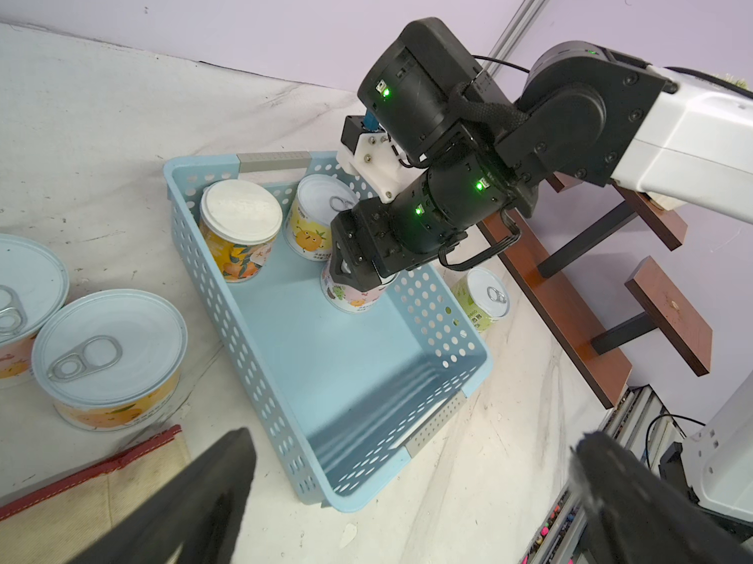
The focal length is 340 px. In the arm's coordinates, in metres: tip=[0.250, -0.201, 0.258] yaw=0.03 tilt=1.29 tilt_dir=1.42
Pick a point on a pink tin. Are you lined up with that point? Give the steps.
Pink tin: pixel (349, 299)
Where the gripper would land if it went straight down: (245, 545)
Offset right in the picture ~ 0.034 m
Offset up in the picture ~ 0.195 m
Picture right, in the arm's axes = (cos(yaw), sin(yaw)) = (cos(0.03), sin(0.03)) = (1.000, 0.030)
Picture up, in the arm's axes = (-sin(yaw), cos(yaw)) = (-0.030, 1.000)
Move = offset right * picture right + offset up * picture up = 0.034 * (1.000, 0.030) + 0.195 * (-0.030, 1.000) = (0.028, 0.196) m
New position = tip + move = (0.250, -0.201) + (0.028, 0.196) = (0.278, -0.005) m
Length of the move = sqrt(0.028**2 + 0.196**2) = 0.198 m
Lined up (within 0.02 m)? 0.198 >= 0.02, so no
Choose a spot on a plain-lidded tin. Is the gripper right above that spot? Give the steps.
Plain-lidded tin: pixel (241, 235)
Where the gripper would land if it went straight down: (245, 545)
Offset right in the picture ~ -0.082 m
Offset up in the picture ~ 0.187 m
Picture right, in the arm's axes = (cos(yaw), sin(yaw)) = (cos(0.03), sin(0.03)) = (1.000, 0.030)
Picture up, in the arm's axes = (-sin(yaw), cos(yaw)) = (-0.030, 1.000)
Move = offset right * picture right + offset up * picture up = -0.082 * (1.000, 0.030) + 0.187 * (-0.030, 1.000) = (-0.088, 0.185) m
New position = tip + move = (0.250, -0.201) + (-0.088, 0.185) = (0.162, -0.016) m
Length of the move = sqrt((-0.088)**2 + 0.185**2) = 0.205 m
Lined up (within 0.02 m)? 0.205 >= 0.02, so no
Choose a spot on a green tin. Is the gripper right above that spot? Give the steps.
Green tin: pixel (482, 301)
Where the gripper would land if it went straight down: (245, 545)
Offset right in the picture ~ 0.203 m
Offset up in the picture ~ 0.241 m
Picture right, in the arm's axes = (cos(yaw), sin(yaw)) = (cos(0.03), sin(0.03)) = (1.000, 0.030)
Picture up, in the arm's axes = (-sin(yaw), cos(yaw)) = (-0.030, 1.000)
Move = offset right * picture right + offset up * picture up = 0.203 * (1.000, 0.030) + 0.241 * (-0.030, 1.000) = (0.196, 0.247) m
New position = tip + move = (0.250, -0.201) + (0.196, 0.247) = (0.446, 0.046) m
Length of the move = sqrt(0.196**2 + 0.247**2) = 0.315 m
Lined up (within 0.02 m)? 0.315 >= 0.02, so no
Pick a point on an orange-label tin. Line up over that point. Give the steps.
Orange-label tin: pixel (109, 359)
Where the gripper would land if it went straight down: (245, 545)
Offset right in the picture ~ -0.121 m
Offset up in the picture ~ 0.077 m
Picture right, in the arm's axes = (cos(yaw), sin(yaw)) = (cos(0.03), sin(0.03)) = (1.000, 0.030)
Picture up, in the arm's axes = (-sin(yaw), cos(yaw)) = (-0.030, 1.000)
Move = offset right * picture right + offset up * picture up = -0.121 * (1.000, 0.030) + 0.077 * (-0.030, 1.000) = (-0.123, 0.073) m
New position = tip + move = (0.250, -0.201) + (-0.123, 0.073) = (0.127, -0.128) m
Length of the move = sqrt((-0.123)**2 + 0.073**2) = 0.143 m
Lined up to begin with (within 0.02 m)? 0.143 >= 0.02, so no
